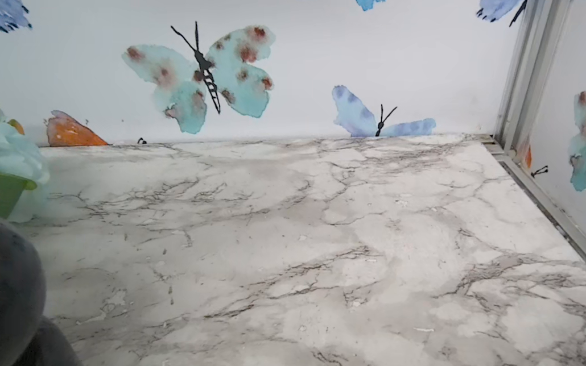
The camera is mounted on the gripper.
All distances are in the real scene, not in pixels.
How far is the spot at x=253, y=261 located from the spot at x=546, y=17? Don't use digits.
Forty centimetres.
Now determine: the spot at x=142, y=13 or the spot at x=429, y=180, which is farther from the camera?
The spot at x=142, y=13.
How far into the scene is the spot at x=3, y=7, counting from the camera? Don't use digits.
Forty-three centimetres.
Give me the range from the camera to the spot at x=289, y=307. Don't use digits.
Twenty-five centimetres.
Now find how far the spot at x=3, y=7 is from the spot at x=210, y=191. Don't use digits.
Twenty-four centimetres.
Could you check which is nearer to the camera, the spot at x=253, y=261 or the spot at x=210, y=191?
The spot at x=253, y=261.
